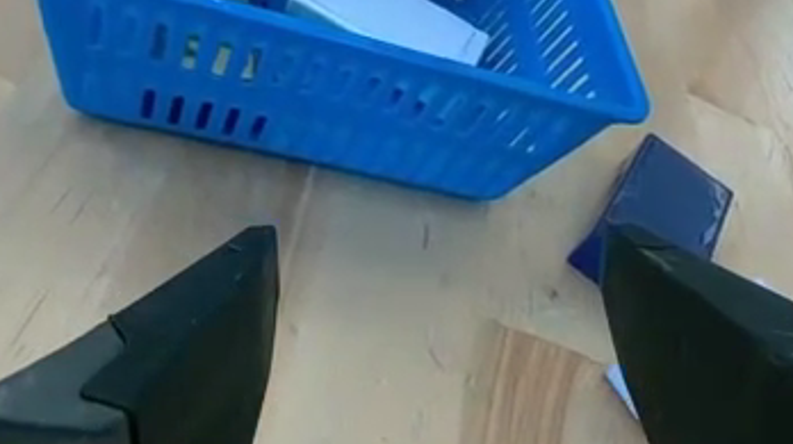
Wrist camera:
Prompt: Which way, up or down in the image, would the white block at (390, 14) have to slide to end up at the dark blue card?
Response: down

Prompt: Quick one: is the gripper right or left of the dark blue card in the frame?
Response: left

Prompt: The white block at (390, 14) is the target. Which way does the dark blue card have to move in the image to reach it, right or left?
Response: left

